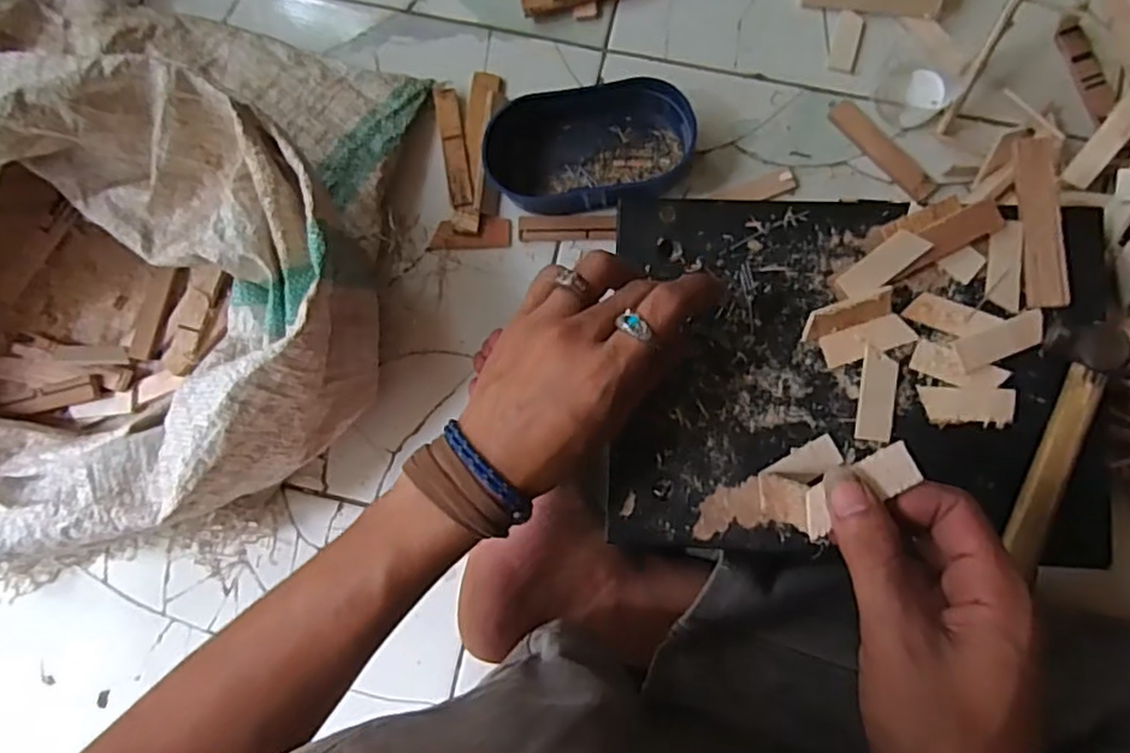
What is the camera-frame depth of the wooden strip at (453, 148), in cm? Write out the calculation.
Edge pixels: (446, 85), (462, 211)
Real size parallel to the image plane ≈ 10.3 cm
Size in the image = √((462 − 446)² + (211 − 85)²) = 127 px
Focal length ≈ 680 px
Depth = focal length × real size / size in the image = 680 × 10.3 / 127 = 55.1 cm
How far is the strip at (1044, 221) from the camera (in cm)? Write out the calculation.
Edge pixels: (1033, 134), (1048, 310)
Real size parallel to the image plane ≈ 10.0 cm
Size in the image = √((1048 − 1033)² + (310 − 134)²) = 177 px
Depth = focal length × real size / size in the image = 680 × 10.0 / 177 = 38.4 cm
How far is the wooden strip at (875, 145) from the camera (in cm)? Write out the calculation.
Edge pixels: (833, 104), (930, 196)
Real size parallel to the image plane ≈ 10.4 cm
Size in the image = √((930 − 833)² + (196 − 104)²) = 134 px
Depth = focal length × real size / size in the image = 680 × 10.4 / 134 = 52.8 cm
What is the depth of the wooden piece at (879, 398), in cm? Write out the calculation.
Edge pixels: (882, 352), (871, 446)
Real size parallel to the image plane ≈ 5.4 cm
Size in the image = √((882 − 871)² + (446 − 352)²) = 95 px
Depth = focal length × real size / size in the image = 680 × 5.4 / 95 = 38.7 cm
